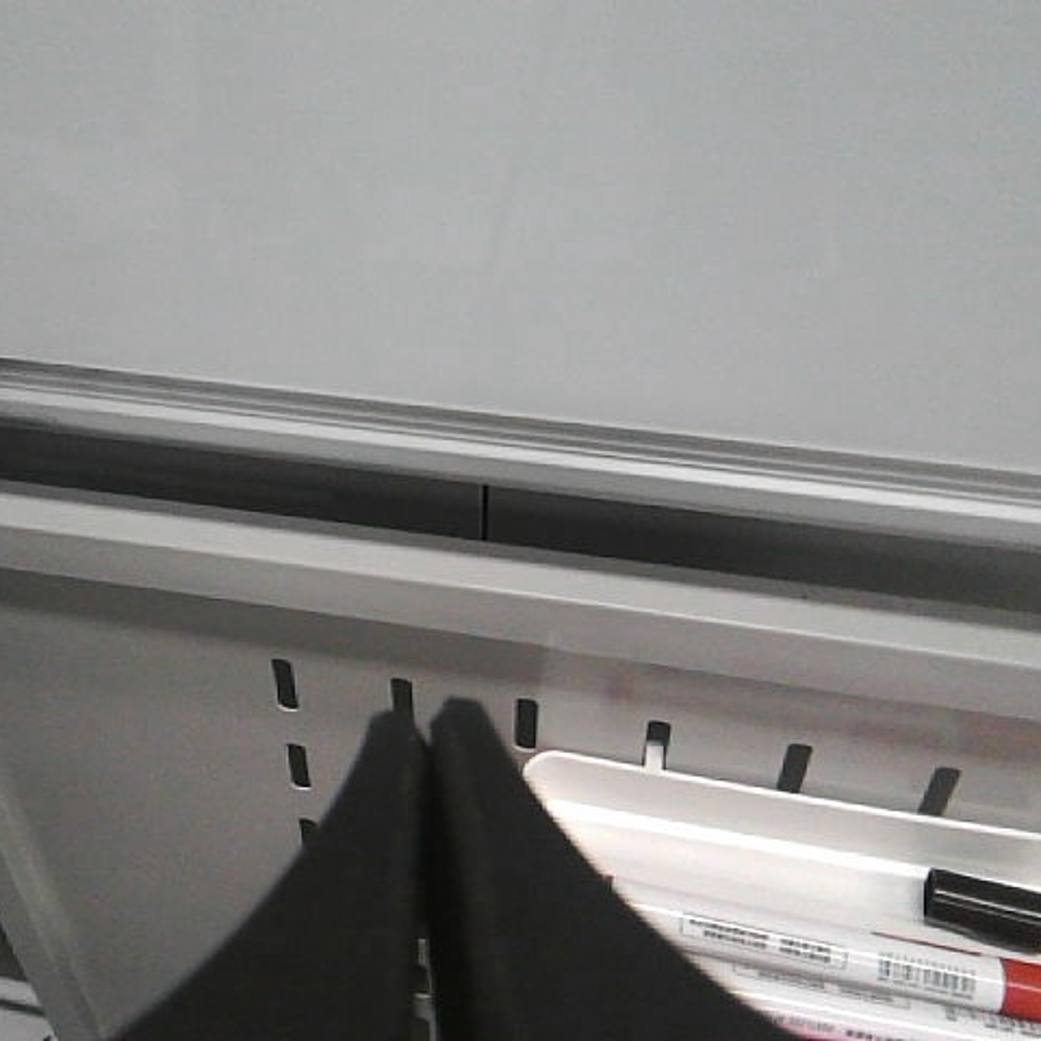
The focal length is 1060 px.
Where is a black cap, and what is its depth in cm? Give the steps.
Location: (987, 907)
Edge pixels: (980, 940), (994, 881)
Size in pixels = sqrt((994 - 980)^2 + (940 - 881)^2) = 61 px
True size ≈ 1.9 cm
Depth = focal length * true size / size in pixels = 1060 * 1.9 / 61 = 33.0 cm
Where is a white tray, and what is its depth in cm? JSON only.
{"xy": [710, 816], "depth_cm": 34.6}
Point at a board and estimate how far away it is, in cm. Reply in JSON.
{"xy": [450, 198], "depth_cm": 24.3}
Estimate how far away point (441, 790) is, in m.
0.094
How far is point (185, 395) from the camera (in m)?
0.294
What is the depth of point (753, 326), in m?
0.246
